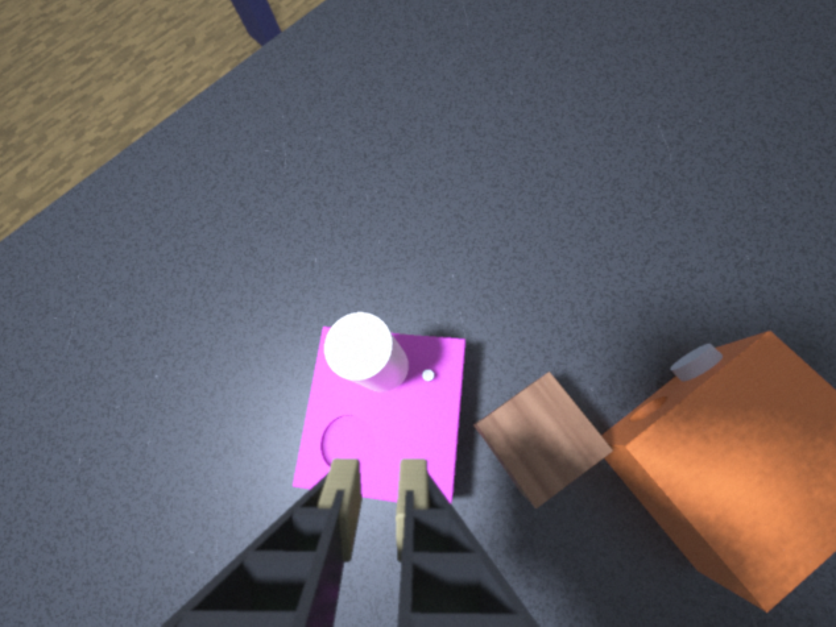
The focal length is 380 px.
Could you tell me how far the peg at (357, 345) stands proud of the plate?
5.4 cm.
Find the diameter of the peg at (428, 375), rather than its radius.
0.5 cm.
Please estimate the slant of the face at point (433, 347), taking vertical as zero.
90 deg.
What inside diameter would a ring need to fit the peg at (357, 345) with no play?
2.7 cm.
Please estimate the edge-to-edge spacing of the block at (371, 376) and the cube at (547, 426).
0.9 cm.
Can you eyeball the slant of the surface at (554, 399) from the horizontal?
0 deg.
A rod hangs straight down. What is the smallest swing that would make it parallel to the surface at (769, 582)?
90 deg.
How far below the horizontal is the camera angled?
72 deg.
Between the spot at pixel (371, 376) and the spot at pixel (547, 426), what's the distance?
8.9 cm.
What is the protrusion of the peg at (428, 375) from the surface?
0.7 cm.
